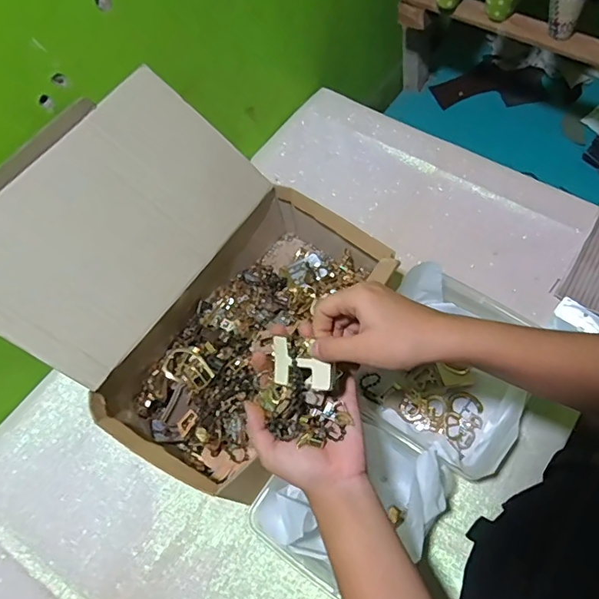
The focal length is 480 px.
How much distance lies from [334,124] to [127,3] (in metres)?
0.347

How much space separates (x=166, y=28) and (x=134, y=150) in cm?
14.7

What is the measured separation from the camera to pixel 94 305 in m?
0.574

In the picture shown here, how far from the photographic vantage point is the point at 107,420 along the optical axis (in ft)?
1.798

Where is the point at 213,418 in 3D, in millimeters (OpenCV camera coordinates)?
(-93, 137, 583)

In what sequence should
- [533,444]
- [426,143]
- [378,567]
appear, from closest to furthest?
[378,567], [533,444], [426,143]

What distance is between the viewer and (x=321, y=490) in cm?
37.9

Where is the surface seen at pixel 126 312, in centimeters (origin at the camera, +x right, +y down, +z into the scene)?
(-18.4, 1.5, 58.3)

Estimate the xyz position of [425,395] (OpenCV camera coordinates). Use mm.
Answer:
(157, 118, 572)

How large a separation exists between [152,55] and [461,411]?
551mm

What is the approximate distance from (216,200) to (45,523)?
0.422 meters

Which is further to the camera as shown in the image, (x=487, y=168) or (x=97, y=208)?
(x=487, y=168)

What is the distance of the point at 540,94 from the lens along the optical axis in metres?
0.947

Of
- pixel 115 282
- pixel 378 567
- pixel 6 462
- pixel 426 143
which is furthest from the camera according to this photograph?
pixel 426 143

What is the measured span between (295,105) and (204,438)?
54.9 cm

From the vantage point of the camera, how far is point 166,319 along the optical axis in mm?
591

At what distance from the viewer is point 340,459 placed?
389 mm

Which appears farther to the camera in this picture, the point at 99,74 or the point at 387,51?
the point at 387,51

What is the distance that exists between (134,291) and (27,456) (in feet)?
0.827

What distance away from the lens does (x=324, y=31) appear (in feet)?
2.629

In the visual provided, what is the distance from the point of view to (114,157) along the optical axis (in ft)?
1.922

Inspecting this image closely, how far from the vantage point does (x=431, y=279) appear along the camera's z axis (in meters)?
0.592

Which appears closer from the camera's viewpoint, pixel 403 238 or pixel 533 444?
pixel 533 444
